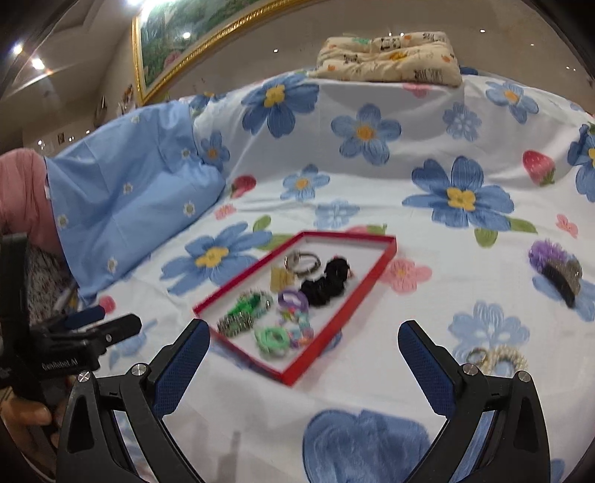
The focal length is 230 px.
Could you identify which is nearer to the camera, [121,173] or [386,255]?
[386,255]

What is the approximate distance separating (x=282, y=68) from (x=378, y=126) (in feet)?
1.696

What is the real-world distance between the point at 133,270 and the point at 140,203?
0.239m

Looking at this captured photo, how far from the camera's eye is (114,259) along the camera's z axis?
0.494 m

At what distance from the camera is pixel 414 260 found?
32.9 centimetres

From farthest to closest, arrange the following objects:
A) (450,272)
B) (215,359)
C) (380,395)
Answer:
(450,272) → (215,359) → (380,395)

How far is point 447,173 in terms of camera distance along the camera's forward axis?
0.465m

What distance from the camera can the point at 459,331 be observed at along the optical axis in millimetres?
201

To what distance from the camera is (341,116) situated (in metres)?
0.522

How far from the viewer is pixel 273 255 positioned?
1.444 feet

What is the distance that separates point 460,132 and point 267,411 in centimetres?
67.1

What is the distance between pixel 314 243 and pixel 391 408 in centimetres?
35.9

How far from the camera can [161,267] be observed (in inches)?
20.23

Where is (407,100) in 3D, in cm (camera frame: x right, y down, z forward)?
(27.0, -39.5, 44.2)

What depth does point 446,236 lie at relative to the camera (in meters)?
0.348

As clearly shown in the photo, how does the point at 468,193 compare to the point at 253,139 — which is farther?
the point at 253,139

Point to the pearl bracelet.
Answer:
[498,359]

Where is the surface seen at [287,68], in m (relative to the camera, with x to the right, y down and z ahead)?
(-0.057, -0.726, 0.671)
